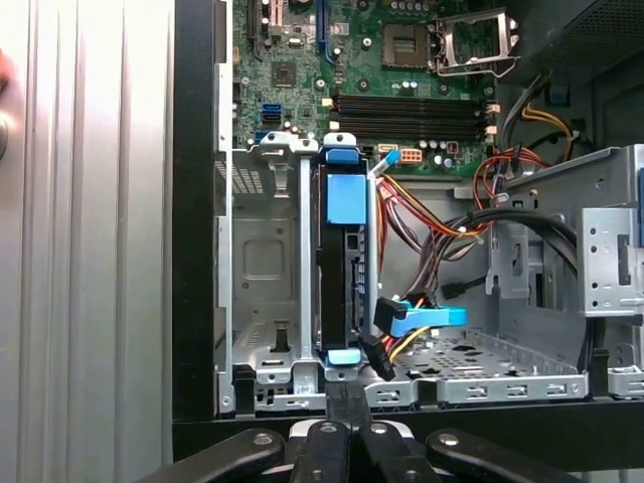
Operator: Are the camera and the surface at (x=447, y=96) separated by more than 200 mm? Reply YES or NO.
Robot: YES
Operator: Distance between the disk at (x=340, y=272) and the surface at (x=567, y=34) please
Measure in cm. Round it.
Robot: 26 cm
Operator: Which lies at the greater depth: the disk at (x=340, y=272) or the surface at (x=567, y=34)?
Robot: It would be the surface at (x=567, y=34).
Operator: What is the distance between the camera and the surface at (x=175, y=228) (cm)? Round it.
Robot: The surface at (x=175, y=228) sits about 19 cm away.
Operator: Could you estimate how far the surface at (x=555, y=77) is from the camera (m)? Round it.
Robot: Depth: 0.37 m.
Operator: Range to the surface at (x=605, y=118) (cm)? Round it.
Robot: It's roughly 37 cm from the lens.
